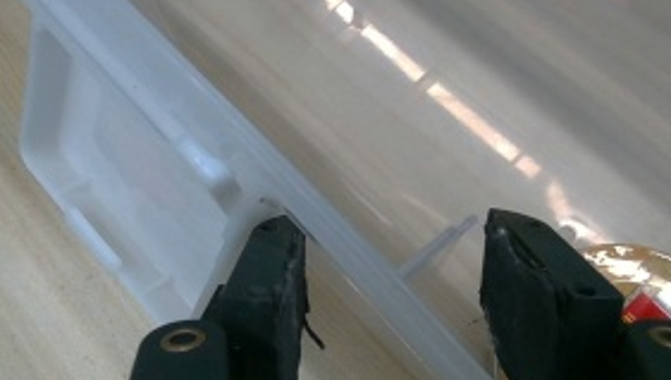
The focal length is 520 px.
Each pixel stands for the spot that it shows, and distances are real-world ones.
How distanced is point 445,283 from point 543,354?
9.7 cm

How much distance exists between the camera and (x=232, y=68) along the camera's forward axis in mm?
204

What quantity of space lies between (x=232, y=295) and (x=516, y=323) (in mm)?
47

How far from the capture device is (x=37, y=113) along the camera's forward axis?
0.408 ft

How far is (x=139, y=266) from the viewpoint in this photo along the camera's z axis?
0.399ft

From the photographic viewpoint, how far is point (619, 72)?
0.196m

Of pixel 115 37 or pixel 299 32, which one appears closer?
pixel 115 37

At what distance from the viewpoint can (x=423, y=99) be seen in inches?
7.70

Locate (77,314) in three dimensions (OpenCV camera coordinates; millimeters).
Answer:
(-86, 42, 173)

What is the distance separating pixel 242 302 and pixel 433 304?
0.109m

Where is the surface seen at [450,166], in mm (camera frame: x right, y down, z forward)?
(41, -8, 186)

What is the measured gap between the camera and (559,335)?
0.070 meters

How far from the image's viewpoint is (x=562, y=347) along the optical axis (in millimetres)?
70

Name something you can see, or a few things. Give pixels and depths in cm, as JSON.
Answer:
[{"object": "white latch", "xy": [101, 161], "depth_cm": 12.1}]

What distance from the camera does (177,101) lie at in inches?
3.20

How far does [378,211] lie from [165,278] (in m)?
0.082

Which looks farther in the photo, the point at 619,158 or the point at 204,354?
the point at 619,158

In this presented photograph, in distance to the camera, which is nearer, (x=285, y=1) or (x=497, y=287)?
(x=497, y=287)
